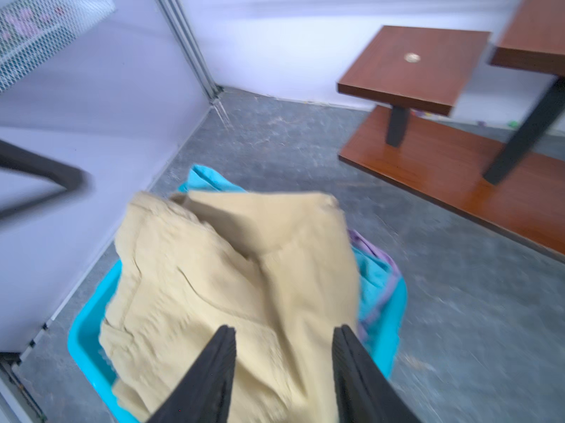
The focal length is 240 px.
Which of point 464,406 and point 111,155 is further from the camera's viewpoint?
point 111,155

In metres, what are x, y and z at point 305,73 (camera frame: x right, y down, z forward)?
(0.051, -0.291, 0.533)

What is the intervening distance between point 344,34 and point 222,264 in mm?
449

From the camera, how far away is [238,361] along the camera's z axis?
8.25 inches

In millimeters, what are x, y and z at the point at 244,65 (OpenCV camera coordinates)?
(-96, -344, 594)

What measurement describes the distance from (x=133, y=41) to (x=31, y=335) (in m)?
0.569

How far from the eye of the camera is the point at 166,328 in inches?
9.60

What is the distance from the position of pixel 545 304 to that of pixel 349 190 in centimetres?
28.5

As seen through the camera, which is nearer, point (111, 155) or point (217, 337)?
point (217, 337)

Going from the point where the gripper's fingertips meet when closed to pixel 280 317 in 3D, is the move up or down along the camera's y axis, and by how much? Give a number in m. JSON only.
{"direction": "down", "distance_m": 0.042}

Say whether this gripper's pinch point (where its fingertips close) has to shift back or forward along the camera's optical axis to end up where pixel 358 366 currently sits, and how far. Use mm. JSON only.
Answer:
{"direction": "back", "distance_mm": 23}

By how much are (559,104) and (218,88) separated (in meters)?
0.683

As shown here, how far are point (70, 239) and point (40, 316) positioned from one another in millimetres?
138

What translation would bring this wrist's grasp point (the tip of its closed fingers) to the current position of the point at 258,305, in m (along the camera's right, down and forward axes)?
(-0.026, 0.030, 0.122)

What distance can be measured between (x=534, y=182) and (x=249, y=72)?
599mm

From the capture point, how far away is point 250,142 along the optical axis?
1.807 ft

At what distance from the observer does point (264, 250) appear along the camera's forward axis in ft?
0.812

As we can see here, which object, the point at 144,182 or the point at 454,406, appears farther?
the point at 144,182

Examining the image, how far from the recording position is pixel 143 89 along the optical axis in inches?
20.58

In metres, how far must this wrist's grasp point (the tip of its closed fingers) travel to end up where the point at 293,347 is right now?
0.127

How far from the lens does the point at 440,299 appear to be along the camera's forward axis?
327 millimetres

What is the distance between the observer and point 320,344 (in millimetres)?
199

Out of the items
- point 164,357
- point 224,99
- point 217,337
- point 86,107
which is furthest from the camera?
point 224,99

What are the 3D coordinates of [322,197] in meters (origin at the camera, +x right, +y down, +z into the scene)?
(0.038, -0.012, 0.226)

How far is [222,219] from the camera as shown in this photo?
25.5 centimetres

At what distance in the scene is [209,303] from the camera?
21.1 cm

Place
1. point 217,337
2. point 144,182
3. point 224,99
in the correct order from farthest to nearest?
point 224,99, point 144,182, point 217,337
